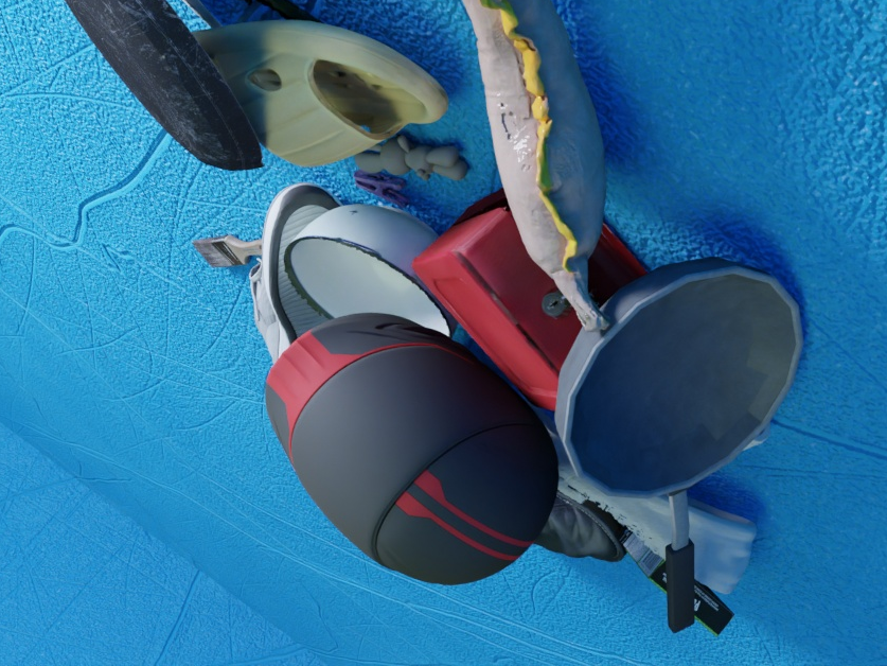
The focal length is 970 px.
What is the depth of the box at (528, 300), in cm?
70.5
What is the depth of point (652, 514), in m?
0.82
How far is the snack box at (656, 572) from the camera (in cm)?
90.4
